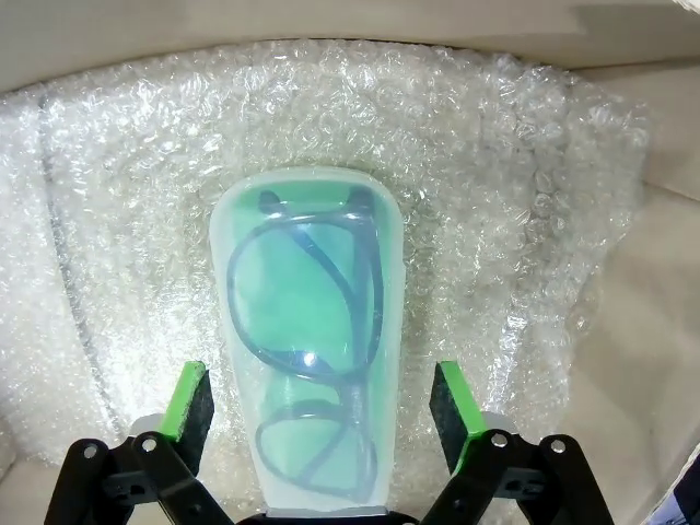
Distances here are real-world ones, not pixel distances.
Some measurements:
Operator: Distance from point [549, 201] to point [614, 346]? Roughly is fine. Spell it out.
Robot: five centimetres
Operator: Pick the farther one: point [614, 346] or point [127, 271].
Robot: point [127, 271]
Operator: Tell me the distance from the viewpoint to point [528, 482]. Roughly is fine. Spell it out.
Robot: eight centimetres
Operator: Depth estimate for point [549, 201], please. Roughly is fine. Spell it out.
Robot: twelve centimetres
Operator: quick q: point [451, 450] under 16 centimetres from the cam? Reply YES or NO.
Robot: YES
